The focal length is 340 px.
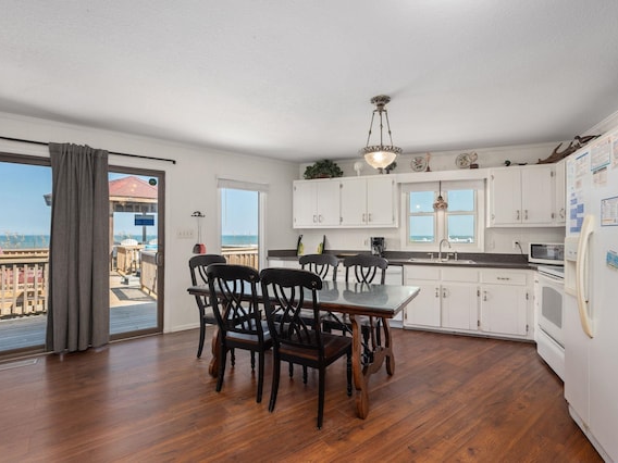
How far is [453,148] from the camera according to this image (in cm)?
459

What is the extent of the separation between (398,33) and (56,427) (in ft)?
10.5

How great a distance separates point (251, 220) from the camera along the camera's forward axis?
5388 mm

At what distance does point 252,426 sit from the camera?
2.18m

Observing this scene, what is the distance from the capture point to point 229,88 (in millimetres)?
2746

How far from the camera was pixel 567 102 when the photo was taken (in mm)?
2944

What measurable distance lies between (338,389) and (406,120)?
2.62 meters

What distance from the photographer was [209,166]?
4729mm

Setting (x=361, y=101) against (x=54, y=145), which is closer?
(x=361, y=101)

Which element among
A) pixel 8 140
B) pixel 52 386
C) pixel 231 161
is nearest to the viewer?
pixel 52 386

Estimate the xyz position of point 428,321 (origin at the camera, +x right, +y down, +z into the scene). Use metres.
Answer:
(1.50, 1.13, 4.23)

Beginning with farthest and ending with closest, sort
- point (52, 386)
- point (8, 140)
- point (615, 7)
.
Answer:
point (8, 140) > point (52, 386) > point (615, 7)

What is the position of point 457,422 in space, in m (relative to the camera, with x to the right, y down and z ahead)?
(0.97, 1.25, 2.19)

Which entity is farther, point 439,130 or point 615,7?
point 439,130

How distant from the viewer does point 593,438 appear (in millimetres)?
1881

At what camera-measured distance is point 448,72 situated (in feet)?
7.81

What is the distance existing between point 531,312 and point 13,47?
16.5 feet

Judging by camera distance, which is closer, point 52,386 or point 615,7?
point 615,7

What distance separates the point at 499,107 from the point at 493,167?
1.46 metres

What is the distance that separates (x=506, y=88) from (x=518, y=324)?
261 cm

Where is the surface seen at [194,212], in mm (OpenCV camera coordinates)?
(-1516, -252, 4566)

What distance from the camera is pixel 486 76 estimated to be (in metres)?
2.44

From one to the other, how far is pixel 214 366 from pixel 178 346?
1015 mm
